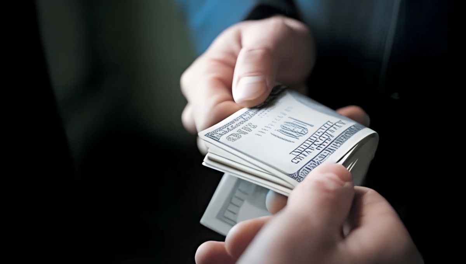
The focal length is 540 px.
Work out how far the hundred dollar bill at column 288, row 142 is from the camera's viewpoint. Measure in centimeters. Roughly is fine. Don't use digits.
Thirty centimetres

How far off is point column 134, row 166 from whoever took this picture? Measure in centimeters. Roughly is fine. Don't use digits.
Thirty-four centimetres

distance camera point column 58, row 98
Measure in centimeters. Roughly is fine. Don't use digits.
Forty-two centimetres

